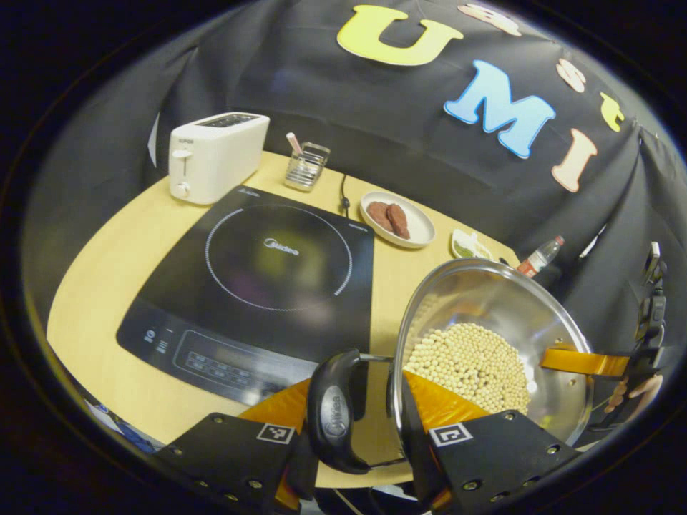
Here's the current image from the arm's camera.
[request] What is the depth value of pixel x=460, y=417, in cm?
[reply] 7.1 centimetres
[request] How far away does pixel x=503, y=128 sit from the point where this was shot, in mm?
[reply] 495 millimetres
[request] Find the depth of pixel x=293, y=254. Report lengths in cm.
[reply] 32.3 centimetres
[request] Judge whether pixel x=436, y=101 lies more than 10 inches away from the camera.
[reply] Yes
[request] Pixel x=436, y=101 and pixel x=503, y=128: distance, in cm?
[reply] 25.2 centimetres
